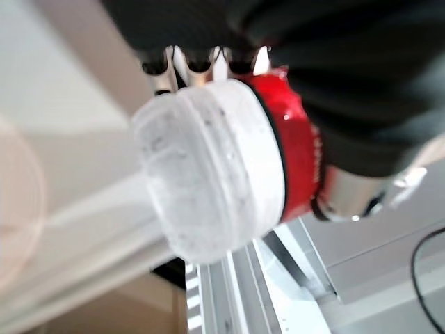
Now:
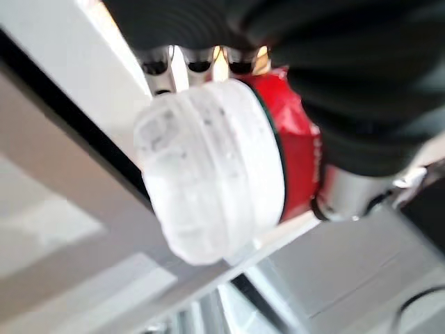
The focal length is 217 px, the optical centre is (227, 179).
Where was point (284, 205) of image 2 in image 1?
on the gripper
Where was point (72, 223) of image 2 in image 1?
[126, 143]
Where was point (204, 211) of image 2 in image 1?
moved
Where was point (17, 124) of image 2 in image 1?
[89, 43]
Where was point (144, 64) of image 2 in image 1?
on the gripper
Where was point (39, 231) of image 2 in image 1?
[100, 146]
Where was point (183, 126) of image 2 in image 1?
moved
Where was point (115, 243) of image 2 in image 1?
hidden
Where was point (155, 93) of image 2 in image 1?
on the gripper
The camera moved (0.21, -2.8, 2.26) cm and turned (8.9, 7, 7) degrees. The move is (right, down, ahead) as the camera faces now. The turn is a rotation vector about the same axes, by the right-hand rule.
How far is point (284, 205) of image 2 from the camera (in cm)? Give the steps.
Same point in image 1: it moves with the camera, so can't triangulate
Estimated depth ≈ 8.4 cm
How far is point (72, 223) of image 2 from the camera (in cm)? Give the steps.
Same point in image 1: (126, 143)
Lens distortion: small
Corrected for the turn = (126, 143) rotated by (-8.9, -7, -7) degrees = (91, 191)
Shift in y = 191 - 223 = -32 px
Pixels from centre = 191 - 179 = 12 px
Depth = (focal length × move down - pixels from centre × move ahead) / shift = (217 × (-2.8) - 12 × 2.26) / (-32) = (-607.6 - 27.12) / (-32) = -634.72 / (-32) = 19.8 cm
